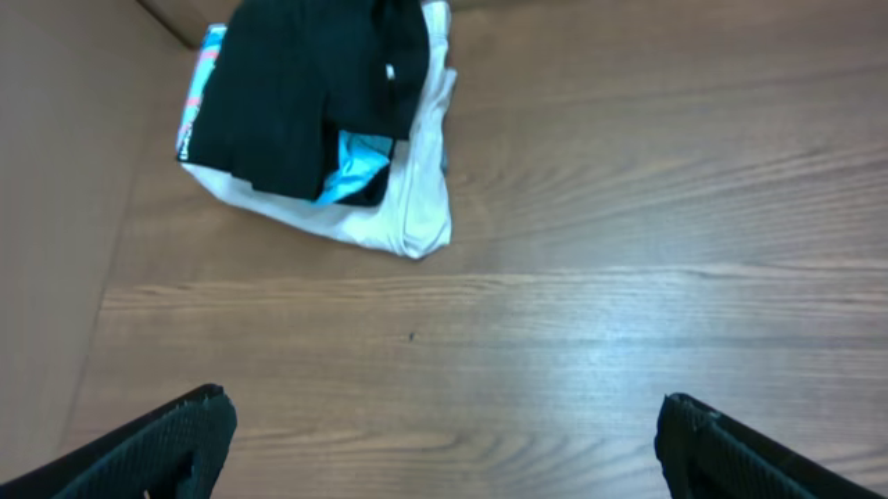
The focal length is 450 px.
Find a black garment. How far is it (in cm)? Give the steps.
Position in the image: (300, 85)
Opposite edges: (221, 50), (411, 123)
Size in pixels = √((411 − 221)² + (123 − 50)²) = 204 px
Real size ≈ 18.0 cm
Distance = focal length × real size / size in pixels = 450 × 18.0 / 204 = 39.7 cm
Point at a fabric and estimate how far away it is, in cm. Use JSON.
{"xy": [403, 228], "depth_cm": 48.0}
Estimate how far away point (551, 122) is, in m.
0.530
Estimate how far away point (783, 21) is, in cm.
51.9
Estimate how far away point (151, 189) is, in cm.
61.3
